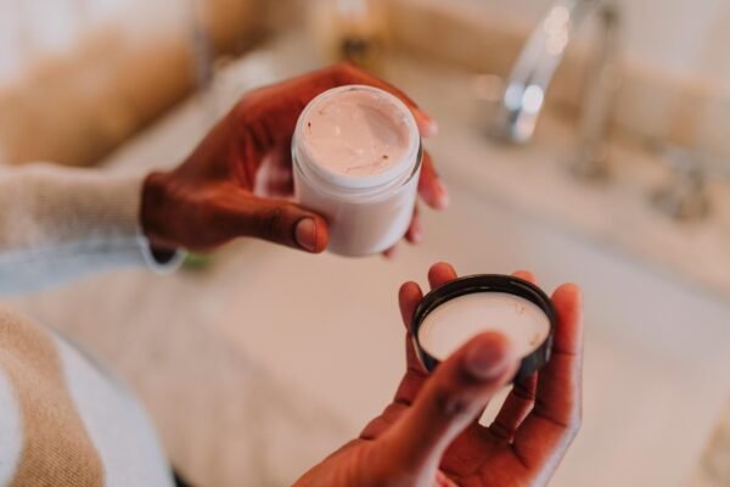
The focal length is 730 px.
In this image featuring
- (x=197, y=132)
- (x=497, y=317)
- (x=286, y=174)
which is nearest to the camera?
(x=497, y=317)

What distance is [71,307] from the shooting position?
2.60ft

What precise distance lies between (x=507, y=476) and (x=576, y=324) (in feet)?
0.31

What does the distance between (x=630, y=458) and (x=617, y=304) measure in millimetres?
190

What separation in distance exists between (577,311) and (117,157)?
71 centimetres

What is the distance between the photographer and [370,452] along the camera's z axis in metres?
0.37

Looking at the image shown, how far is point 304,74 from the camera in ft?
1.70

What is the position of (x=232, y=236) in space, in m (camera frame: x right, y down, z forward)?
(-0.10, -0.01, 0.55)

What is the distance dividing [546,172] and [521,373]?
535 mm

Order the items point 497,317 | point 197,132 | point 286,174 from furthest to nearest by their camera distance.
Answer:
1. point 197,132
2. point 286,174
3. point 497,317

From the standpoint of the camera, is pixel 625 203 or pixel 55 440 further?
pixel 625 203

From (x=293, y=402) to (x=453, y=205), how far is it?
28 centimetres

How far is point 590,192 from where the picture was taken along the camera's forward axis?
0.84 metres

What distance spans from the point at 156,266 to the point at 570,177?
19.1 inches

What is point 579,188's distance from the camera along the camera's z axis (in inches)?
33.4

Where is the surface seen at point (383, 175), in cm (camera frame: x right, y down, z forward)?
(1, -4, 42)

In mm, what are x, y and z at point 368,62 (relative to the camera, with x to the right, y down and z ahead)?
(4, -233, 943)

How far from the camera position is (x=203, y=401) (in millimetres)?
720

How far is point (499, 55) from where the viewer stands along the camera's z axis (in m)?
0.94

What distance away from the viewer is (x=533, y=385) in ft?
1.39

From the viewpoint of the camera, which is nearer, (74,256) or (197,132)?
(74,256)

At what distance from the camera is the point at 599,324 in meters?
0.77

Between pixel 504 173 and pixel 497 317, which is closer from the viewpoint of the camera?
pixel 497 317
